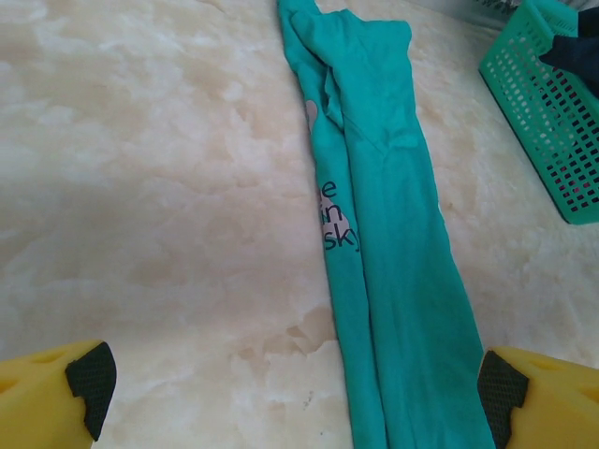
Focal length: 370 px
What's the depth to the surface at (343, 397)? 24.2 centimetres
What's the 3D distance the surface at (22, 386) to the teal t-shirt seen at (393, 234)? 28.6 centimetres
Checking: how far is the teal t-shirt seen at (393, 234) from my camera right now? 31.8 centimetres
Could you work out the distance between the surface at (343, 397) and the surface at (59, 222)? 20.5 centimetres
